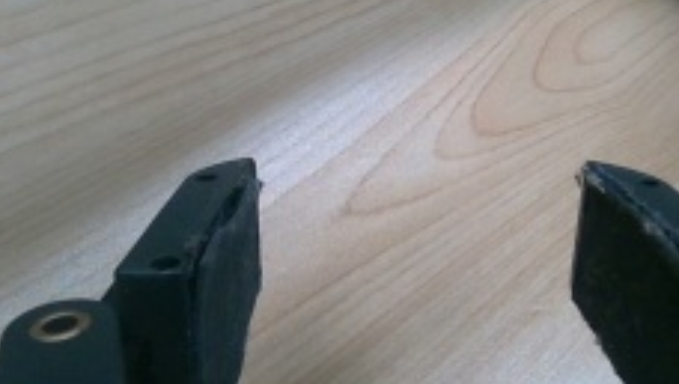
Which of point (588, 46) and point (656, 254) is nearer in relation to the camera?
point (656, 254)

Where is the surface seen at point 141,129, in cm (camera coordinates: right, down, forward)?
(-4.4, -1.4, 14.3)

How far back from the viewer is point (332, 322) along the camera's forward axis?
0.446 feet

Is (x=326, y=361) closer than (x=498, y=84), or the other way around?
(x=326, y=361)

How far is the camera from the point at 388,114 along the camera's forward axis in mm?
165

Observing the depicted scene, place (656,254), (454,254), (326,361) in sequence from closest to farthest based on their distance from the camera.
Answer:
(656,254) < (326,361) < (454,254)

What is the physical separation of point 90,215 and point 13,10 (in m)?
0.05

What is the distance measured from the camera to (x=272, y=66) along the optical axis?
161 millimetres

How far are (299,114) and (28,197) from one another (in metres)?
0.06

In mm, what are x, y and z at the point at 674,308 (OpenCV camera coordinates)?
(39, 13, 73)

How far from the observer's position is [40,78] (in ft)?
0.46

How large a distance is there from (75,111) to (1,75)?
0.056 ft

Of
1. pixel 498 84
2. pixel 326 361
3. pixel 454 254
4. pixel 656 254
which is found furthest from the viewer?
pixel 498 84

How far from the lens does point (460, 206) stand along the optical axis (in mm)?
159

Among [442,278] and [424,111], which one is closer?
[442,278]

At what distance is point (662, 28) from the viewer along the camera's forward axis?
0.22 metres

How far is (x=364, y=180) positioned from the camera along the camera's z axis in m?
0.15

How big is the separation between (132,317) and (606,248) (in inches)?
2.48

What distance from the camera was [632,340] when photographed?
3.27 inches

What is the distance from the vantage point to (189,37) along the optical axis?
0.16 meters

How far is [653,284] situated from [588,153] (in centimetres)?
10.8

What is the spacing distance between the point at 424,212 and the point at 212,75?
0.06 meters

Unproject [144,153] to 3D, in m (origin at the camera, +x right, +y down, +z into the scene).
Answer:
(-0.042, -0.008, 0.141)
